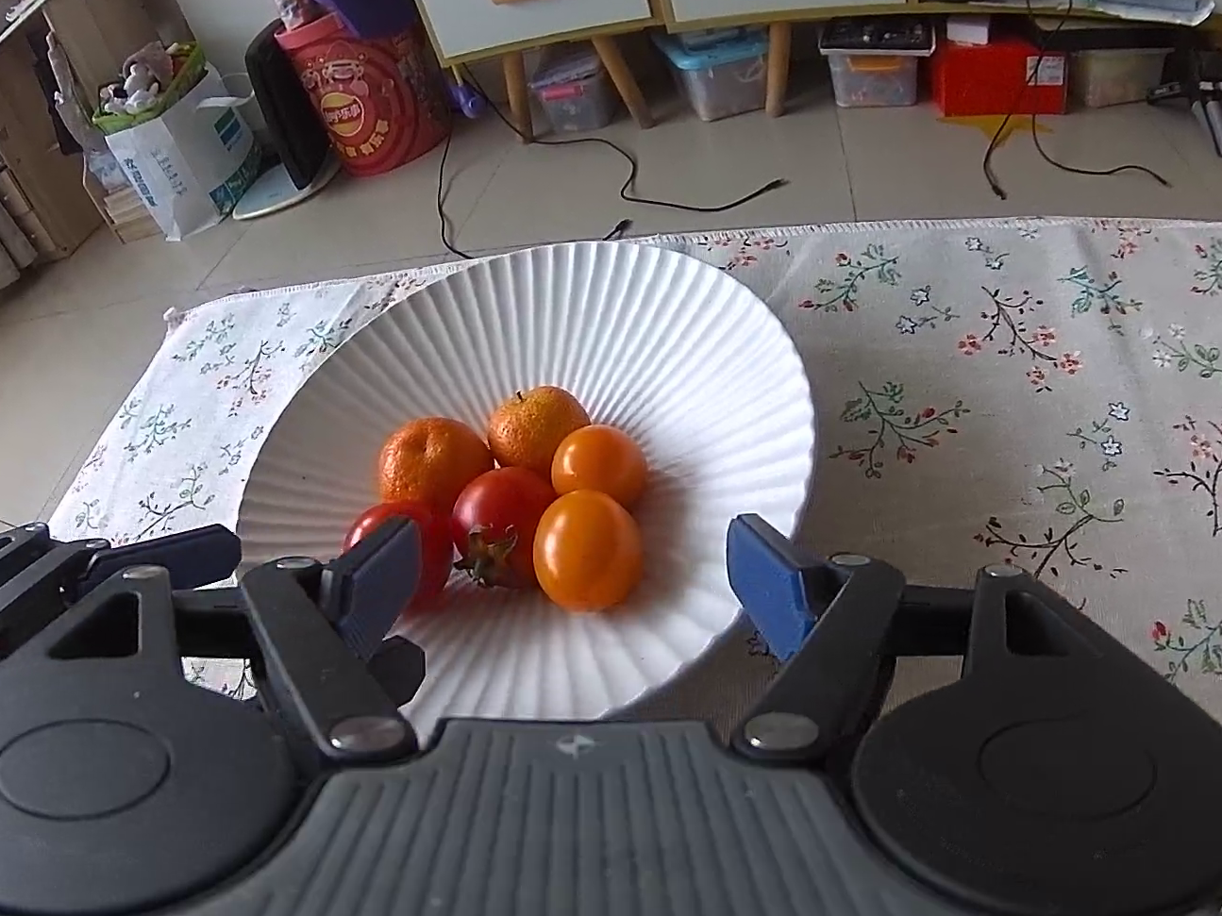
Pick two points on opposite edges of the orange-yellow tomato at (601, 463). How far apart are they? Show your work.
Physical span: about 3.0 cm
Edge pixels: (555, 454), (648, 472)
Span in pixels = sqrt((648 - 555)^2 + (472 - 454)^2) = 95 px
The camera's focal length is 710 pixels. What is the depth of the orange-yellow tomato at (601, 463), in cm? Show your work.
Distance = focal length * physical span / span in pixels = 710 * 3.0 / 95 = 22.4 cm
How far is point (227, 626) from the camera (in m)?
0.083
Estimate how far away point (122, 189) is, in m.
1.447
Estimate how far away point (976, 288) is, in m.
0.271
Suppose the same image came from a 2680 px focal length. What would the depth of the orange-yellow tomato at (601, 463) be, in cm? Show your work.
Distance = focal length * physical span / span in pixels = 2680 * 3.0 / 95 = 84.6 cm
